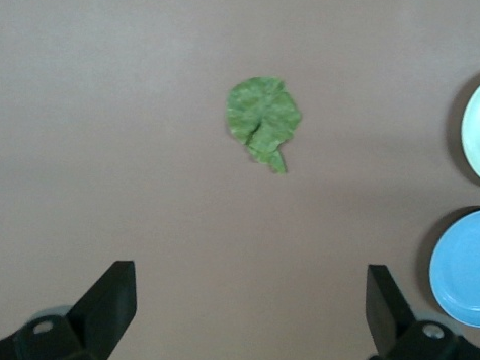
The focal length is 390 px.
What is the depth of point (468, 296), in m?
0.634
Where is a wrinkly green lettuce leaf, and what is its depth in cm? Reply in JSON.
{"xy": [263, 116], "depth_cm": 59.2}
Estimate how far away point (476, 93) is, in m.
0.576
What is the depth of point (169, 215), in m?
0.607
